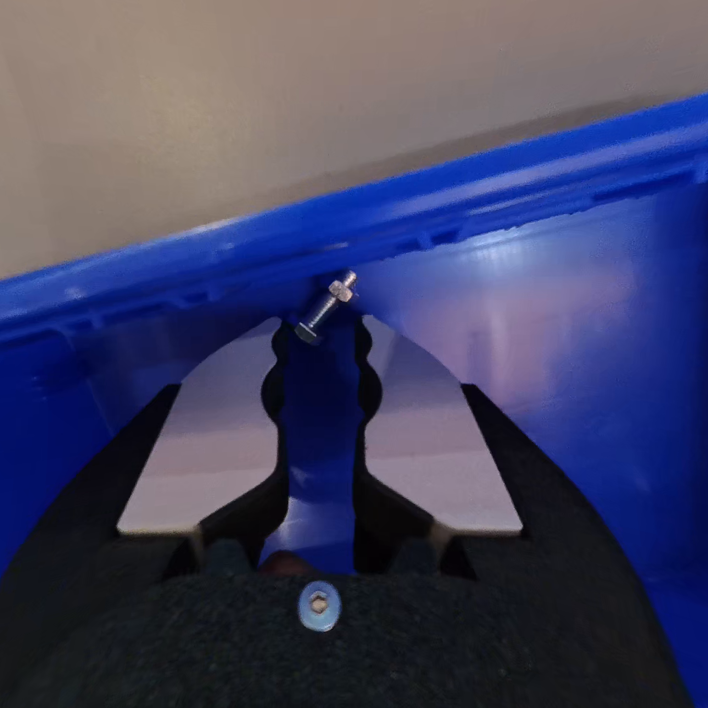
**Question:** Ranking the spot at pixel column 176, row 456 and the spot at pixel column 22, row 48 by distance from the camera, which comes out farther?
A) the spot at pixel column 176, row 456 B) the spot at pixel column 22, row 48
**Answer:** B) the spot at pixel column 22, row 48

**Question:** Along the camera's optical axis, how much farther is the spot at pixel column 55, row 71 than the spot at pixel column 675, row 669?
A) 66 millimetres B) 289 millimetres C) 604 millimetres D) 138 millimetres
**Answer:** A) 66 millimetres

**Question:** Compute the norm of the vector from the spot at pixel column 600, row 276 to the spot at pixel column 335, row 499.
A) 143 millimetres B) 228 millimetres
**Answer:** A) 143 millimetres

**Question:** depth of the spot at pixel column 600, row 276
A) 551 millimetres B) 148 millimetres C) 1063 millimetres D) 285 millimetres
**Answer:** B) 148 millimetres

**Question:** Say the depth of the spot at pixel column 335, row 499.
A) 17 millimetres B) 79 millimetres C) 173 millimetres D) 36 millimetres
**Answer:** C) 173 millimetres

**Question:** How much distance separates the camera from the spot at pixel column 672, row 243?
A) 86 millimetres B) 51 millimetres C) 30 millimetres D) 145 millimetres
**Answer:** D) 145 millimetres

**Question:** Checking: how far is the spot at pixel column 675, row 669 from the spot at pixel column 22, row 48?
A) 30 millimetres B) 113 millimetres C) 219 millimetres D) 58 millimetres
**Answer:** C) 219 millimetres

**Question:** Kindly provide the distance between the spot at pixel column 672, row 243 and the spot at pixel column 55, row 71.
A) 227 millimetres B) 122 millimetres
**Answer:** A) 227 millimetres

